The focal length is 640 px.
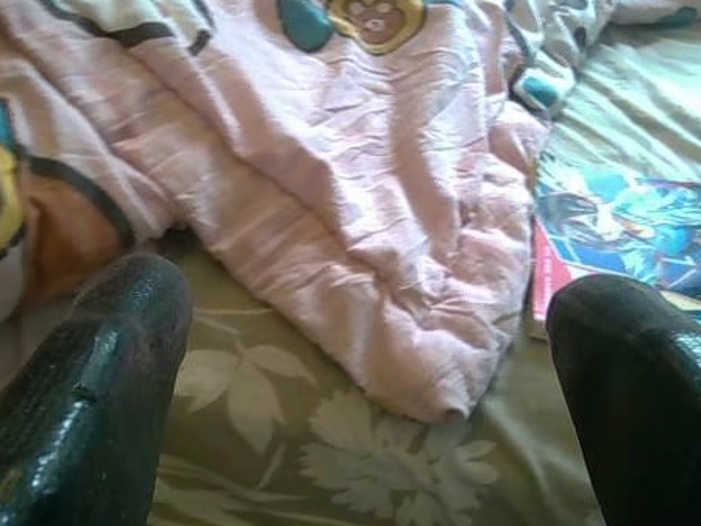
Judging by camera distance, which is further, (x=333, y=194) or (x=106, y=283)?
(x=333, y=194)

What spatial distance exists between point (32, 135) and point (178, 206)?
0.283ft

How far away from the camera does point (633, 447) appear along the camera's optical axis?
7.8cm

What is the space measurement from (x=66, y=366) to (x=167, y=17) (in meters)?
0.411

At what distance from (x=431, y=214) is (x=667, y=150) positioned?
242mm

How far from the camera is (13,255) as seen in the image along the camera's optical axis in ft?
1.017

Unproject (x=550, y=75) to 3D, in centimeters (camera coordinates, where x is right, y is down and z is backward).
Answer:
(16.5, -15.5, -52.9)

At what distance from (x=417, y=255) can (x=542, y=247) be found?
8.5 centimetres

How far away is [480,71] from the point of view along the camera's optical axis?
0.486 metres

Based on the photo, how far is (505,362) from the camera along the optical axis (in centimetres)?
35.8

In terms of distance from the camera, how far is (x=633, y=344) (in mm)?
78

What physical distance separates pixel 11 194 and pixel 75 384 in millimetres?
292

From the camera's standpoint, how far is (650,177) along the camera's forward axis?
1.602 ft

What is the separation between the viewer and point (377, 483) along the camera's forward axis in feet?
1.190

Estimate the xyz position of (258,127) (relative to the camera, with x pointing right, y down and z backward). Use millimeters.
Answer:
(-56, -83, -384)

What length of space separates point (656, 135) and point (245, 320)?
377mm

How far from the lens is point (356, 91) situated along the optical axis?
46.5 cm

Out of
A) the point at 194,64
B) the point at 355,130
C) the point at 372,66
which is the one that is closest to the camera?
the point at 194,64

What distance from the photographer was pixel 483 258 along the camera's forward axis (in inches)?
14.95

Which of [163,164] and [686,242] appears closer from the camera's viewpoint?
[163,164]

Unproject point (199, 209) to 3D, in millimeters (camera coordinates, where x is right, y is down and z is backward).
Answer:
(-89, -31, -366)

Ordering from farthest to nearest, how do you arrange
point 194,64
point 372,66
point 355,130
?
point 372,66, point 355,130, point 194,64
